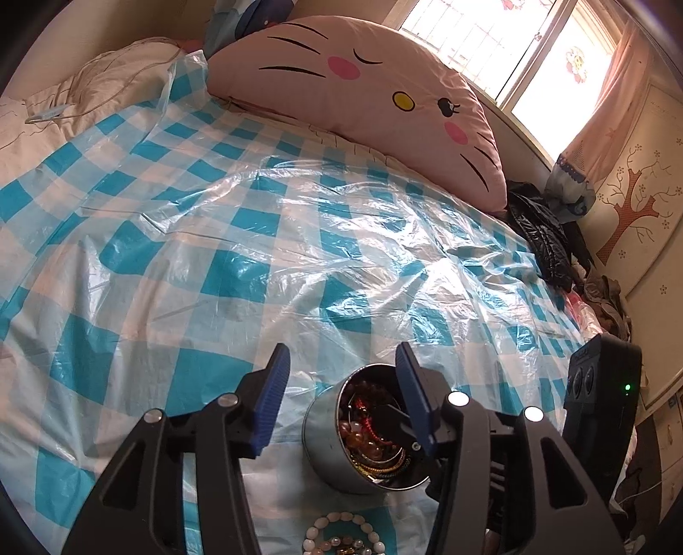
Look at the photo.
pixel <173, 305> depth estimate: 172 millimetres.
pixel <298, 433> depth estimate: 162 millimetres.
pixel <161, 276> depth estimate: 182 millimetres.
